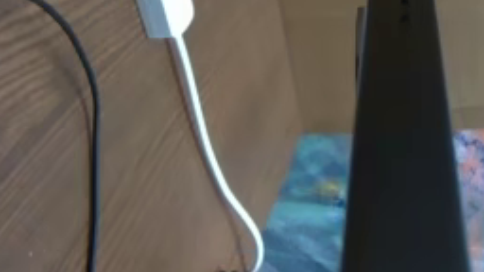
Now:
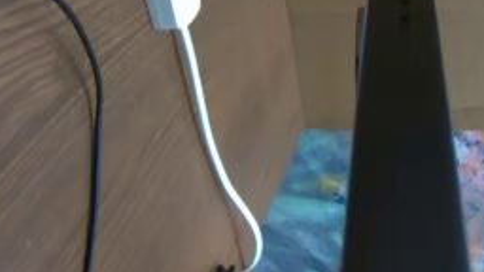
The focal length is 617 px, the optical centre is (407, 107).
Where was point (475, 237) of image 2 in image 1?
[475, 235]
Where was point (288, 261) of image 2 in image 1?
[290, 266]
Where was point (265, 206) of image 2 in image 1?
[265, 212]
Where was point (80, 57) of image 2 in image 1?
[76, 68]
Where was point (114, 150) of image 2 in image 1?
[112, 159]
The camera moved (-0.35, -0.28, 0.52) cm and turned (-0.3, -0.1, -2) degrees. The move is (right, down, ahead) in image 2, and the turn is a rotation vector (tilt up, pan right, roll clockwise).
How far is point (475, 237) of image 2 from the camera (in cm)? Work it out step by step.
Match in image 1: (475, 235)
Lens distortion: small
With the camera's turn undone = (475, 235) rotated by (0.3, 0.1, 2) degrees = (472, 234)
Disparity in x = 472 - 475 = -3 px, too small to triangulate
Depth ≈ 120.0 cm
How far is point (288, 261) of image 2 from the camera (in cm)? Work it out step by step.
Match in image 1: (290, 266)
Lens distortion: small
With the camera's turn undone = (290, 266) rotated by (0.3, 0.1, 2) degrees = (286, 258)
Disparity in y = 258 - 261 = -3 px, too small to triangulate
Depth ≈ 124.8 cm
